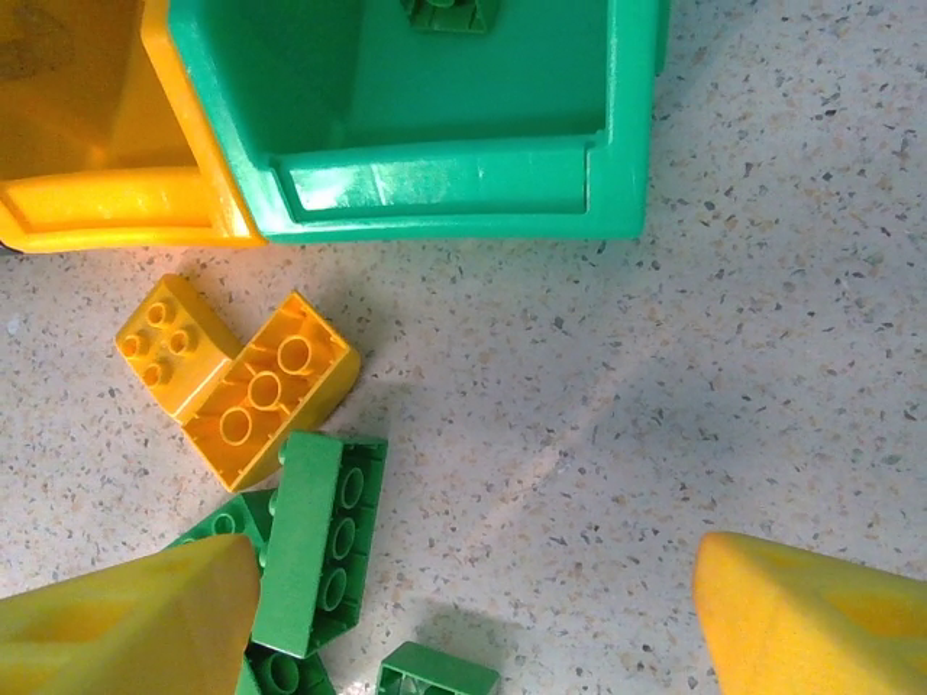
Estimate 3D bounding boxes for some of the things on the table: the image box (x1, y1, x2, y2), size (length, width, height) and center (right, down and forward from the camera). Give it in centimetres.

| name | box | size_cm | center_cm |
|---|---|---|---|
| yellow toy brick | [116, 275, 242, 424] | [5.0, 3.4, 2.4] | [-10.6, 0.0, 21.6] |

